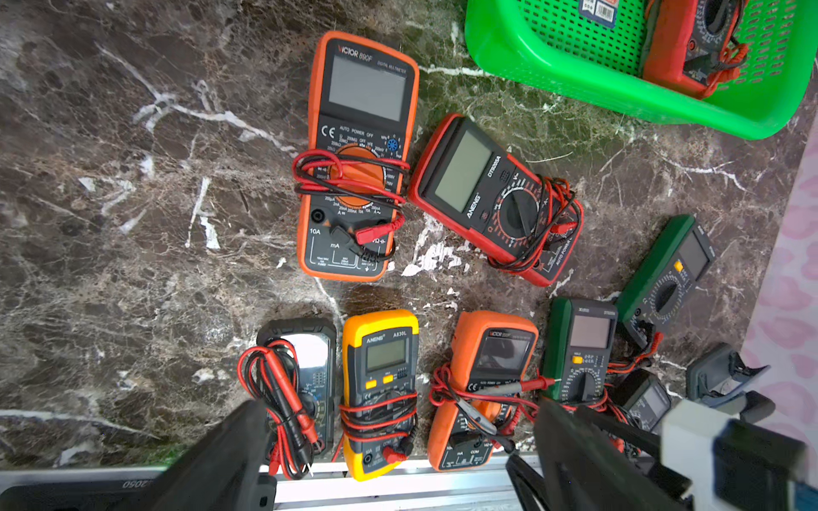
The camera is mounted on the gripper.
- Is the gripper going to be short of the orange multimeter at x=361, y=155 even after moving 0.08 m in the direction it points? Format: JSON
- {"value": true}
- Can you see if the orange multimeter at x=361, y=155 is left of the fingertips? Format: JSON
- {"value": true}
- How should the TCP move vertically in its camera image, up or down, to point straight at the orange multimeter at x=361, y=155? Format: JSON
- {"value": "up"}
